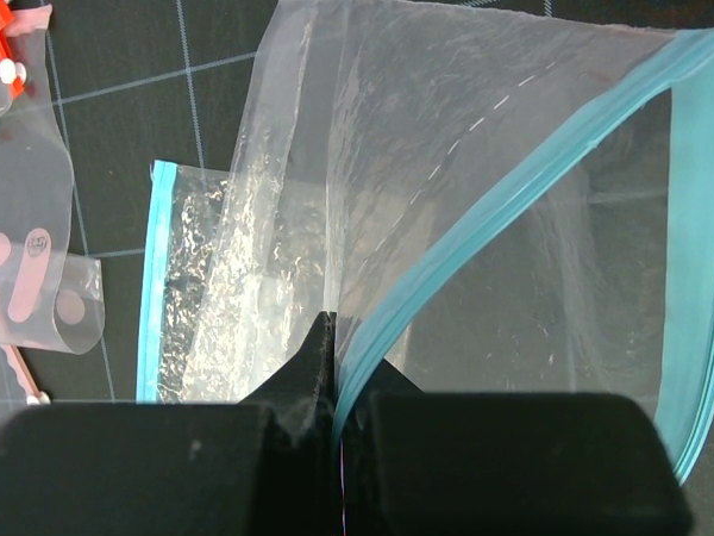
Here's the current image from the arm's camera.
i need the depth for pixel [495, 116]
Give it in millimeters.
238
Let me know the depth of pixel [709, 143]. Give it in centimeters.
22.0
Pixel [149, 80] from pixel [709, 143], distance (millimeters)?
315
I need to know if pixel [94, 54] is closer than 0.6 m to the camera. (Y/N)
Y.
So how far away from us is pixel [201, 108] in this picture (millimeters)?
290
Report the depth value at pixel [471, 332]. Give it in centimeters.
26.7
